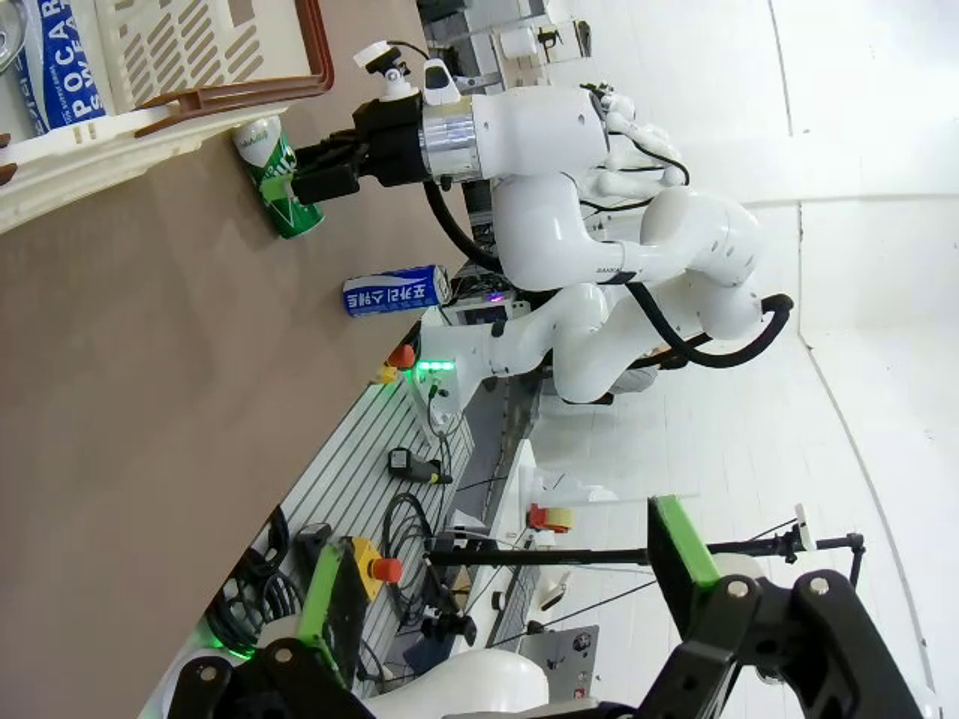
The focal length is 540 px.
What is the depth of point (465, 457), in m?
1.358
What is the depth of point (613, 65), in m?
3.110
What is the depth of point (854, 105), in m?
2.700
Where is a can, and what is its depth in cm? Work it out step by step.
Location: (414, 288)
Endpoints: (393, 272), (400, 310)
Size in the image = √((400 − 393)² + (310 − 272)²) = 39 px
Real size ≈ 4.9 cm
Distance from the camera = focal length × real size / size in the image = 540 × 4.9 / 39 = 67.8 cm
